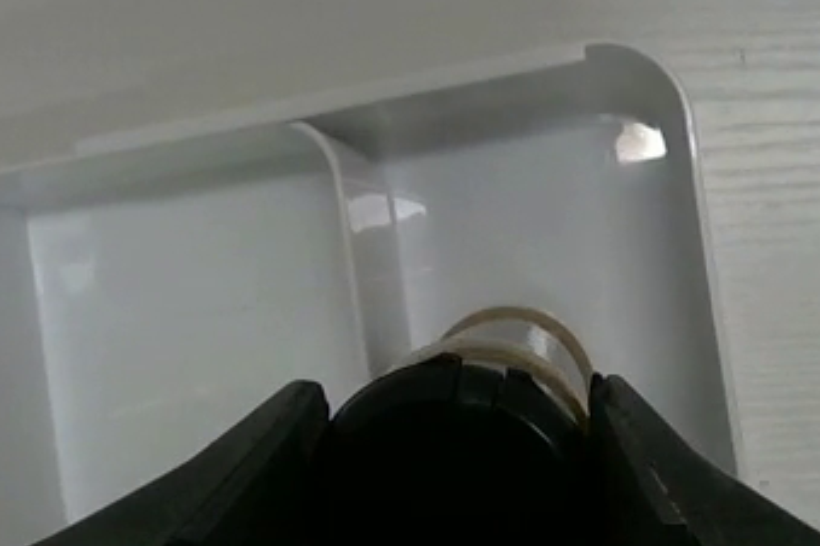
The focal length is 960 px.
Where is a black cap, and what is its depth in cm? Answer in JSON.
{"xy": [458, 496], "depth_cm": 11.9}
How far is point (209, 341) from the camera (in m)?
0.249
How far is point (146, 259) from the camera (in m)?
0.252
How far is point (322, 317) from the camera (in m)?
0.244
